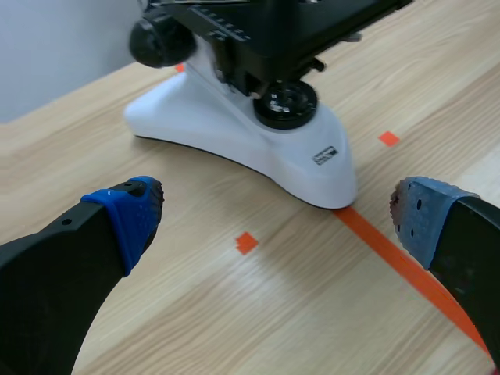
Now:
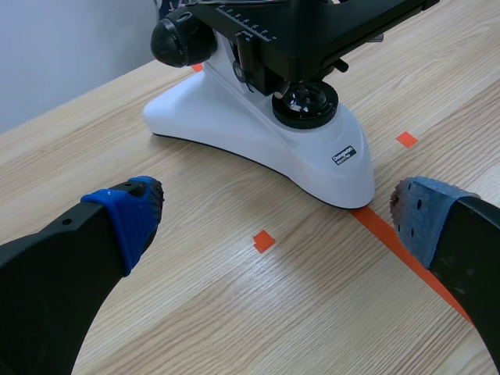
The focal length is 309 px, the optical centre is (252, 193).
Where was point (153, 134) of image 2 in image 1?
[135, 136]
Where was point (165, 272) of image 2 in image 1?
[147, 276]
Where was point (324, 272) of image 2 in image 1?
[307, 273]
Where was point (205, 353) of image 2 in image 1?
[188, 358]
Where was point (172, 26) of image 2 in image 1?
[149, 26]
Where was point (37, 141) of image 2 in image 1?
[15, 145]
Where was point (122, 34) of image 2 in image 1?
[107, 35]
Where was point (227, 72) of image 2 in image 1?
[208, 73]
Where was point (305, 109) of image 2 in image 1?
[286, 110]
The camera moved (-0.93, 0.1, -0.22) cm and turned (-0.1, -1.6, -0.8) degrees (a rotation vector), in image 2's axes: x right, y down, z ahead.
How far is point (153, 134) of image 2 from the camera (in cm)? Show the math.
In image 1: (135, 136)
Lens distortion: small
With the camera's turn undone = (135, 136) rotated by (0.1, 1.6, 0.8) degrees = (146, 134)
Disparity in x = 146 - 153 = -7 px, too small to triangulate
Estimated depth ≈ 41.8 cm
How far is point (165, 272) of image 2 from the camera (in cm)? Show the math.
In image 1: (147, 276)
Lens distortion: small
With the camera's turn undone = (147, 276) rotated by (0.1, 1.6, 0.8) degrees = (155, 273)
Disparity in x = 155 - 165 = -10 px
Pixels from centre = 155 - 252 = -97 px
Depth = (focal length · move right - pixels from centre · move ahead) / disparity = (309 · (-0.93) - (-97) · (-0.22)) / (-10) = (-287.37 - 21.34) / (-10) = -308.71 / (-10) = 30.9 cm
